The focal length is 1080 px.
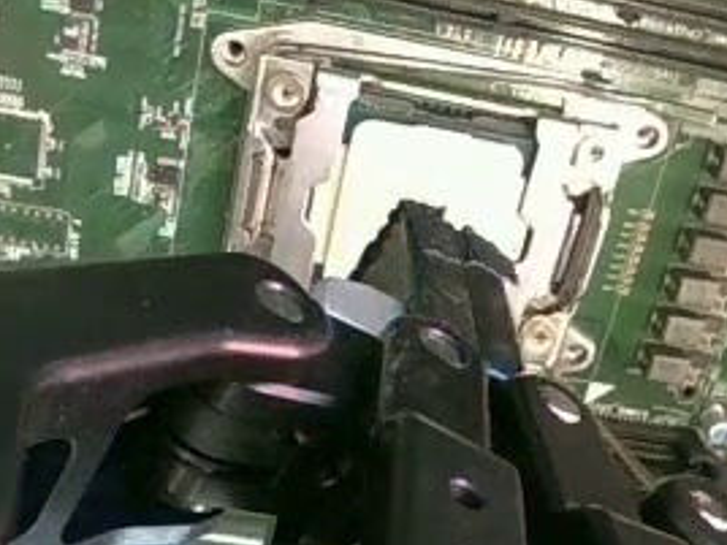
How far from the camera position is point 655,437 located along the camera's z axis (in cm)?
27.1

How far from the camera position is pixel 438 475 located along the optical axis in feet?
0.300

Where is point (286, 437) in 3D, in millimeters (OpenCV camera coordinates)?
(-8, 17, 109)

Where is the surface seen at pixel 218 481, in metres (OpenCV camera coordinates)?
(-0.015, 0.021, 0.107)

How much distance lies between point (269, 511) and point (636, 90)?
161 mm

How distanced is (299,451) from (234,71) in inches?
5.45

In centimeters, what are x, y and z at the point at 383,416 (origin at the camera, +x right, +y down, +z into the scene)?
(0.2, 1.4, 10.4)

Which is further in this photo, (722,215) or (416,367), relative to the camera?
(722,215)

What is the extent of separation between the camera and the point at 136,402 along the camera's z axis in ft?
0.312

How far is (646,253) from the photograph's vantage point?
257 mm

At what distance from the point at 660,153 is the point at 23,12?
143 millimetres

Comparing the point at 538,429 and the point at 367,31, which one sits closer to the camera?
the point at 538,429

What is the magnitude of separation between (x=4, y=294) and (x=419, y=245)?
72 mm

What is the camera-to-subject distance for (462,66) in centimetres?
23.5

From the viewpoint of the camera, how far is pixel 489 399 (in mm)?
128

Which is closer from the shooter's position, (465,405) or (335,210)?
(465,405)

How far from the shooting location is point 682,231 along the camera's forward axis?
25.5 cm

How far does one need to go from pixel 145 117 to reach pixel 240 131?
0.068 feet

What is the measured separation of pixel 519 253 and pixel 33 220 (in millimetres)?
111

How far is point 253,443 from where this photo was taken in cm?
10.8

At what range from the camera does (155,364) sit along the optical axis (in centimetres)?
9.4
